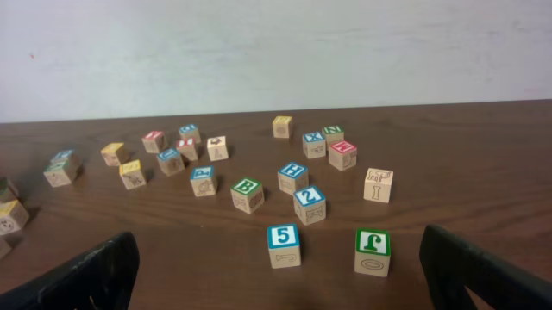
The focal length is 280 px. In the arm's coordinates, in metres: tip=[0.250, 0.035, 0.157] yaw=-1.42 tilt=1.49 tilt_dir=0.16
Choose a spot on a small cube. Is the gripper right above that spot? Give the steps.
Small cube: at (378, 181)
Spot straight below the gripper: below the picture
Error right in the picture ≈ 0.108 m
Error up in the picture ≈ 0.208 m
Picture right, in the arm's axes = (cos(yaw), sin(yaw)) = (cos(-1.42), sin(-1.42)) = (0.150, -0.989)
Picture up, in the arm's axes = (-sin(yaw), cos(yaw)) = (0.989, 0.150)
Move = error right * picture right + error up * picture up = 0.108 * (0.150, -0.989) + 0.208 * (0.989, 0.150) = (0.222, -0.076) m
Goal = tip + move = (0.250, 0.035) + (0.222, -0.076) = (0.472, -0.041) m
Length of the move = sqrt(0.222^2 + (-0.076)^2) = 0.235 m
Lined up (within 0.02 m)? 0.235 >= 0.02, so no
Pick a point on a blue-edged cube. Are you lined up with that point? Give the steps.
Blue-edged cube: at (294, 172)
Spot straight below the gripper: below the picture
Error right in the picture ≈ 0.011 m
Error up in the picture ≈ 0.239 m
Picture right, in the arm's axes = (cos(yaw), sin(yaw)) = (cos(-1.42), sin(-1.42)) = (0.150, -0.989)
Picture up, in the arm's axes = (-sin(yaw), cos(yaw)) = (0.989, 0.150)
Move = error right * picture right + error up * picture up = 0.011 * (0.150, -0.989) + 0.239 * (0.989, 0.150) = (0.238, 0.025) m
Goal = tip + move = (0.250, 0.035) + (0.238, 0.025) = (0.488, 0.060) m
Length of the move = sqrt(0.238^2 + 0.025^2) = 0.239 m
Lined up (within 0.02 m)? 0.239 >= 0.02, so no
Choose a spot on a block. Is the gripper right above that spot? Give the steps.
Block: at (285, 250)
Spot straight below the gripper: below the picture
Error right in the picture ≈ -0.006 m
Error up in the picture ≈ 0.122 m
Picture right, in the arm's axes = (cos(yaw), sin(yaw)) = (cos(-1.42), sin(-1.42)) = (0.150, -0.989)
Picture up, in the arm's axes = (-sin(yaw), cos(yaw)) = (0.989, 0.150)
Move = error right * picture right + error up * picture up = -0.006 * (0.150, -0.989) + 0.122 * (0.989, 0.150) = (0.120, 0.024) m
Goal = tip + move = (0.250, 0.035) + (0.120, 0.024) = (0.370, 0.059) m
Length of the move = sqrt(0.120^2 + 0.024^2) = 0.122 m
Lined up (within 0.02 m)? 0.122 >= 0.02, so no
